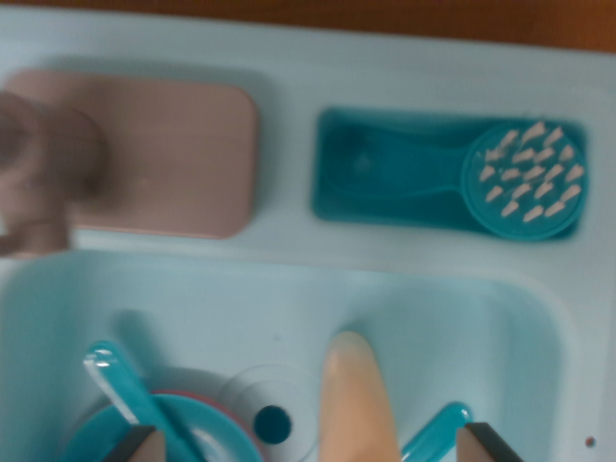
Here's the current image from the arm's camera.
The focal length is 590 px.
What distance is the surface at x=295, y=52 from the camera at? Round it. About 0.19 meters.
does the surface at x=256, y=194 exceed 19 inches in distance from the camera no
